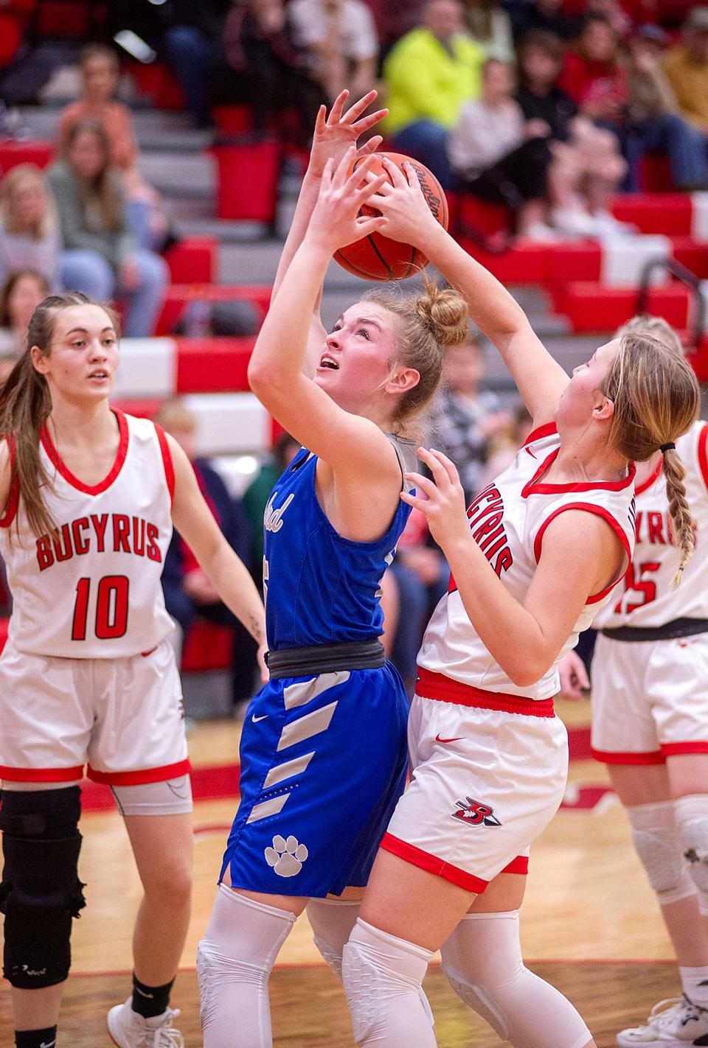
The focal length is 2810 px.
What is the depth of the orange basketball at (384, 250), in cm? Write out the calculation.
Edges: (420, 162), (368, 280)
Actual size ~ 27.4 cm
Apparent size = sqrt((420 - 368)**2 + (280 - 162)**2) = 129 px
Distance = focal length * actual size / apparent size = 2810 * 27.4 / 129 = 596.9 cm
